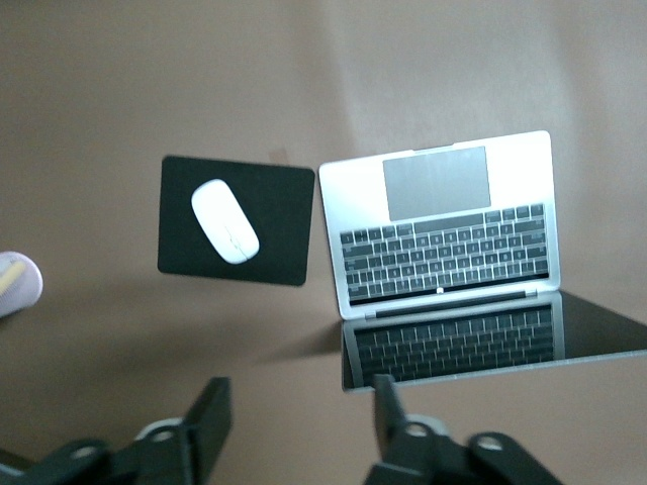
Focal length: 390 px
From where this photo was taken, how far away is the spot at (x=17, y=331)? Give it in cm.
55.6 cm
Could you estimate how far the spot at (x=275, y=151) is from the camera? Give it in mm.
517 mm
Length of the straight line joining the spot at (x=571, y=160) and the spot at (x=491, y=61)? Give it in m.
0.166 m
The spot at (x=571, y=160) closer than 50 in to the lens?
Yes
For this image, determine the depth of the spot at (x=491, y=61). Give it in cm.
49.6 cm
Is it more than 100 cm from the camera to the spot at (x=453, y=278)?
No
